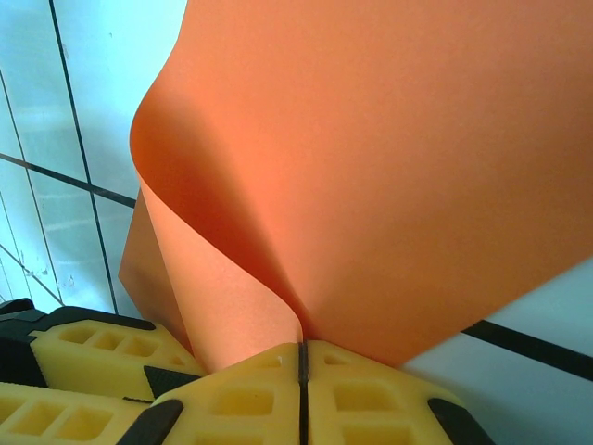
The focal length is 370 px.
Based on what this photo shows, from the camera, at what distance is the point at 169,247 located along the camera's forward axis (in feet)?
0.37

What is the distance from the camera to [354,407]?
7.2 cm

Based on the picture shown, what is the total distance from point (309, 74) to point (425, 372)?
64 mm

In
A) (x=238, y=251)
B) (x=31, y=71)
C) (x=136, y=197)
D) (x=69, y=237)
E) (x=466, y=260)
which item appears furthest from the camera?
(x=69, y=237)

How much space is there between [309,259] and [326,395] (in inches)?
1.18

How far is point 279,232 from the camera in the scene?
88mm

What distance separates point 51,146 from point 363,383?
0.19 meters

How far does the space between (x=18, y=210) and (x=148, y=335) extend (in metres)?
0.21

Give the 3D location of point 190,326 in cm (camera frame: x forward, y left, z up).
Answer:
(12.2, 3.5, -3.3)

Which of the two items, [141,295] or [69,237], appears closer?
[141,295]

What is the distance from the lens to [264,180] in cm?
8.6

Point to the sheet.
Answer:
(389, 167)

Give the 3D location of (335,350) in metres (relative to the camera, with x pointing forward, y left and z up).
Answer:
(0.082, -0.009, -0.028)

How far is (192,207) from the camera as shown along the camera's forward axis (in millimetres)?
104

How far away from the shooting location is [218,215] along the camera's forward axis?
0.10 meters

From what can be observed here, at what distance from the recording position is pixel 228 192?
0.10 metres

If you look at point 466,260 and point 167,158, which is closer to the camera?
point 466,260

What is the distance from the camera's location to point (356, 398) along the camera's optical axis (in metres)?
0.07
